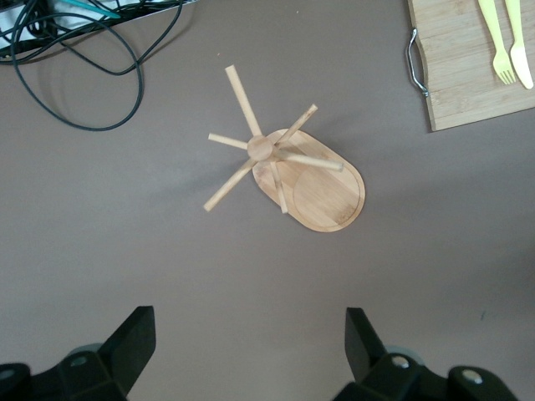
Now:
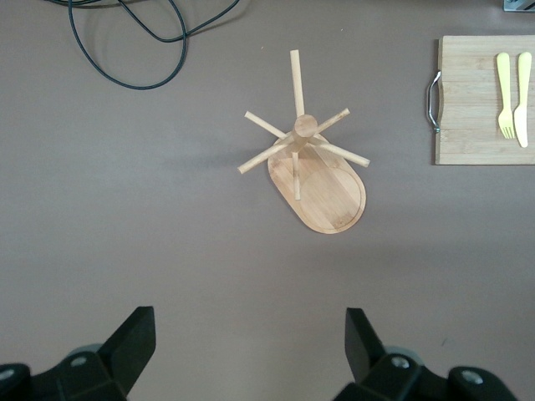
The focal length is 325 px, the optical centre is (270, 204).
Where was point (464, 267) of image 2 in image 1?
[488, 234]
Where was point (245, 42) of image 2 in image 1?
[199, 53]
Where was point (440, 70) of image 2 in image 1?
[415, 27]
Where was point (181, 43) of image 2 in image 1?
[136, 71]
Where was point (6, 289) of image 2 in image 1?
[36, 351]
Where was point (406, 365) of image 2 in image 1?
on the gripper
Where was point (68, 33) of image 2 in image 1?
[24, 92]
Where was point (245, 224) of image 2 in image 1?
[245, 240]
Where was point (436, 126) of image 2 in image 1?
[424, 90]
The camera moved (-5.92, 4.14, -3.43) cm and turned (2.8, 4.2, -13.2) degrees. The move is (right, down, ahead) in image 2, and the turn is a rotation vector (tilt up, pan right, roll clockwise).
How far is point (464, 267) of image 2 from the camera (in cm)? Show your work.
In image 1: (488, 234)
Lens distortion: small
Without the rotation = (488, 234) rotated by (-2.8, -4.2, 13.2) degrees = (443, 293)
Parallax in y = 293 - 267 = 26 px
Pixels from centre = 293 - 204 = 89 px
Depth = (focal length · move down - pixels from centre · move ahead) / parallax = (325 · 4.14 - 89 · (-3.43)) / 26 = (1345.5 - (-305.27)) / 26 = 1650.77 / 26 = 63.5 cm
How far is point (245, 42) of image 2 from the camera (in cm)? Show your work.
In image 1: (199, 53)
Lens distortion: small
Without the rotation = (199, 53) rotated by (-2.8, -4.2, 13.2) degrees = (210, 55)
Parallax in x = 210 - 245 = -35 px
Pixels from centre = 210 - 270 = -60 px
Depth = (focal length · move right - pixels from centre · move ahead) / parallax = (325 · (-5.92) - (-60) · (-3.43)) / (-35) = (-1924 - 205.8) / (-35) = -2129.8 / (-35) = 60.9 cm
